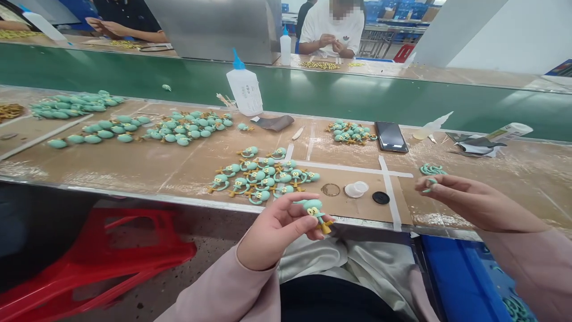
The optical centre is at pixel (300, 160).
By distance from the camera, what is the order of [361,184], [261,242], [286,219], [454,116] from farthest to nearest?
[454,116], [361,184], [286,219], [261,242]

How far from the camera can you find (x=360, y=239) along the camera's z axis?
396 mm

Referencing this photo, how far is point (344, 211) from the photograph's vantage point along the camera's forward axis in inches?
11.28

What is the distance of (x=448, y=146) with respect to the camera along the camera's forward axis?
1.441 ft

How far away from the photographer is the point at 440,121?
0.39 meters

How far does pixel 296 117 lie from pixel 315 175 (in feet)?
1.04

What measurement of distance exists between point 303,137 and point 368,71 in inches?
35.36

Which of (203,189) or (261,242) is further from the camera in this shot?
(203,189)

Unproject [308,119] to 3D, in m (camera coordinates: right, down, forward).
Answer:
(0.028, -0.192, 0.495)

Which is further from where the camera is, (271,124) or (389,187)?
(271,124)

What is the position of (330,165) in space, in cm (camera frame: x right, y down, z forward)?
(7.4, 1.7, 35.6)

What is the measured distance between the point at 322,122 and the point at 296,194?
387 millimetres

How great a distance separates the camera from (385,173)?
13.87 inches

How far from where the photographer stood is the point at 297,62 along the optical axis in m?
0.91

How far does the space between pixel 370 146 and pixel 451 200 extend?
24.8 centimetres

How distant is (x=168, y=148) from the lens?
37.7 centimetres

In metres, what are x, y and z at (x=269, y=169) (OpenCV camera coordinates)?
(-0.071, 0.028, 0.326)

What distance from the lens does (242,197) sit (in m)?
0.30

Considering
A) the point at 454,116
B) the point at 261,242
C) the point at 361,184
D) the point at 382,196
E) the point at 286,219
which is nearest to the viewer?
the point at 261,242

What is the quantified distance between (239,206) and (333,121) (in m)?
0.42

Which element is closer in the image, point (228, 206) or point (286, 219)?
point (286, 219)

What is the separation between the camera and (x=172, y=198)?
294mm

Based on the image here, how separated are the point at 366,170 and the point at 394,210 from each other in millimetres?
124
